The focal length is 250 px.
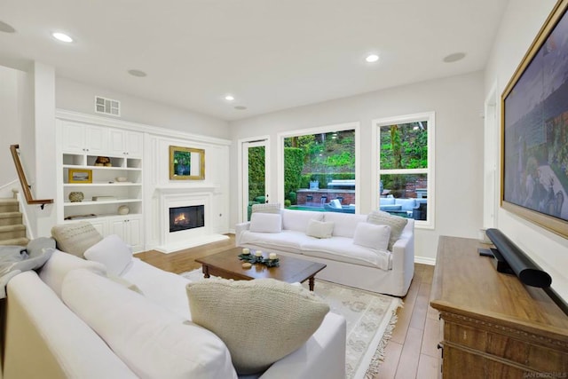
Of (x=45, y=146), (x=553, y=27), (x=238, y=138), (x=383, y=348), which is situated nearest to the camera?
(x=553, y=27)

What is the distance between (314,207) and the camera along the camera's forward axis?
5.29 m

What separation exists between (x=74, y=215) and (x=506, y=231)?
552 cm

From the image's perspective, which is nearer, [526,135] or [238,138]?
[526,135]

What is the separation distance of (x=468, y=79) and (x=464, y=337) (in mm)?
3804

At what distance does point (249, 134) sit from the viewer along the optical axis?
19.7ft

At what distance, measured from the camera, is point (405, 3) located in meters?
2.19

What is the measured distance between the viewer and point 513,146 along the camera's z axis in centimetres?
165

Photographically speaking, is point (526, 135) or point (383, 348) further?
point (383, 348)

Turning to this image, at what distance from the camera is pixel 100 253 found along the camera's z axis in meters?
2.02

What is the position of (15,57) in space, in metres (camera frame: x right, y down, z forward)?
(-3.33, -1.64, 3.16)

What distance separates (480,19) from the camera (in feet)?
7.86

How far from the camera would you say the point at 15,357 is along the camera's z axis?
1.24 m

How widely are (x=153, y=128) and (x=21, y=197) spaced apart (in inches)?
85.9

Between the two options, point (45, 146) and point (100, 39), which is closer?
point (100, 39)

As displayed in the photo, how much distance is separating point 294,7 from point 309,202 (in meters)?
3.67

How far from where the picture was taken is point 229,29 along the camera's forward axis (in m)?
2.57

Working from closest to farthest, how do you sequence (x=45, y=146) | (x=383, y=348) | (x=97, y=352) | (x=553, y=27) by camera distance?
(x=97, y=352) → (x=553, y=27) → (x=383, y=348) → (x=45, y=146)

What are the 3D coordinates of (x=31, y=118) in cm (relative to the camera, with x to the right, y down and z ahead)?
(-338, -95, 341)

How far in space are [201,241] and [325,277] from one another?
9.84 ft

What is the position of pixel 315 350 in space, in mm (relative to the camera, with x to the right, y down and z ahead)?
(128, 652, 1033)

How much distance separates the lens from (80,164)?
3.97 m

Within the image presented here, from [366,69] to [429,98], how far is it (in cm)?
117
